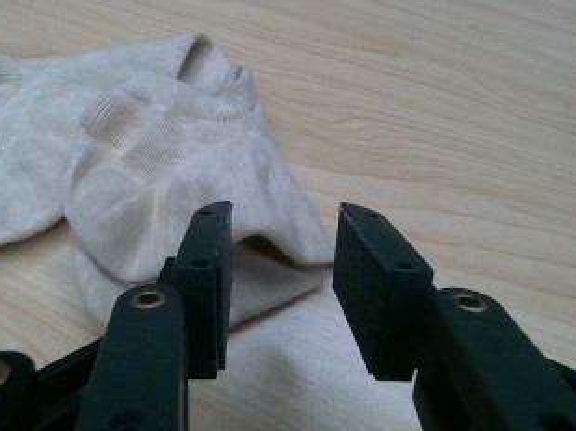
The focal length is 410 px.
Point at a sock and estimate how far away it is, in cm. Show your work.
Pixel: (177, 153)
Endpoints: (73, 254), (278, 156)
Size in pixels = √((278 − 73)² + (254 − 156)²) = 227 px
Real size ≈ 8.5 cm
Depth = focal length × real size ÷ size in pixels = 410 × 8.5 ÷ 227 = 15.4 cm
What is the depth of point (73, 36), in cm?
21.1
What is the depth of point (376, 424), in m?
0.125
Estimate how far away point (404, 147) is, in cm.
19.2
